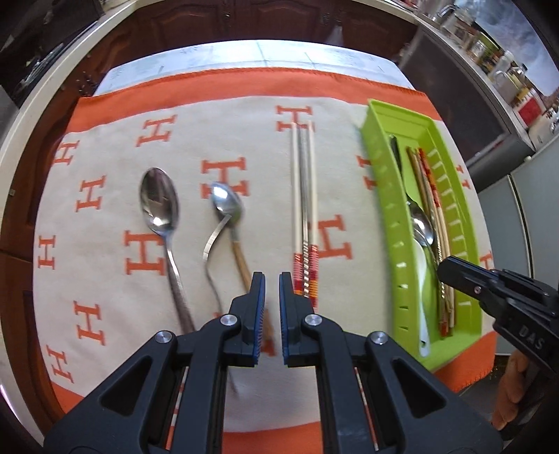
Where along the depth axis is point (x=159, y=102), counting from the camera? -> roughly 23 cm
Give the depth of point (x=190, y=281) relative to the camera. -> roughly 17 cm
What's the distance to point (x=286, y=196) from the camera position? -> roughly 20 cm
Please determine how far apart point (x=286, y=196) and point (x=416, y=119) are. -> roughly 21 cm
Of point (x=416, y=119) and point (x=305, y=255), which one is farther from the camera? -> point (x=416, y=119)
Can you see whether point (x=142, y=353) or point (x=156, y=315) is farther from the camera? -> point (x=156, y=315)
